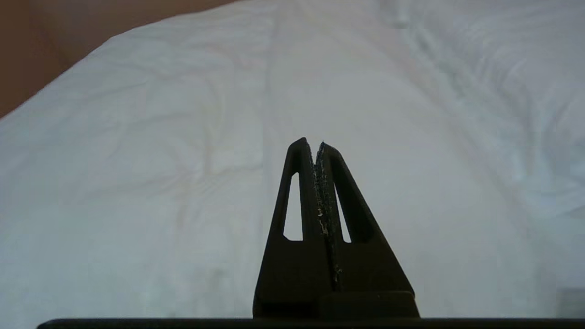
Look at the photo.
- depth from camera for the duvet at (x=183, y=160)
Report lengths in cm. Round it. Tell me briefly.
- 65 cm, roughly.
- How far does pixel (x=443, y=310) lie from the point of view of this shot, in cm? Round it. Tell me briefly.
- Roughly 34 cm from the viewpoint.
- closer one? pixel (x=183, y=234) / pixel (x=479, y=220)
Answer in a sentence.
- It looks like pixel (x=479, y=220) is nearer.
- Which of pixel (x=61, y=91) and pixel (x=487, y=90) is at the front, depth-wise? Answer in a sentence.
- Pixel (x=487, y=90) is nearer the lens.
- Does pixel (x=162, y=260) lie beyond 90 cm of the camera? Reply YES or NO.
- NO
- Can you tell how far pixel (x=560, y=66) is from the camera, in cm? Round it. Tell me briefly.
- About 49 cm from the camera.
